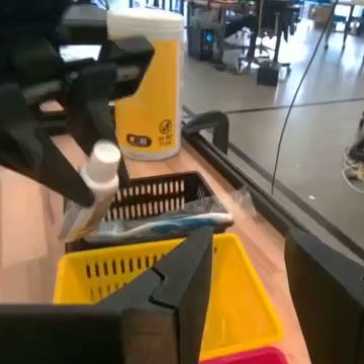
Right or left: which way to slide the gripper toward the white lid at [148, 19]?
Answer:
left
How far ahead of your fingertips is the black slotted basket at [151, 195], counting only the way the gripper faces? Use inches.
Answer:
roughly 10.7 in
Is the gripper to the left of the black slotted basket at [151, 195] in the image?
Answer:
no
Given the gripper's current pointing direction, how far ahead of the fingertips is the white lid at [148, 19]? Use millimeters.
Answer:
roughly 384 mm
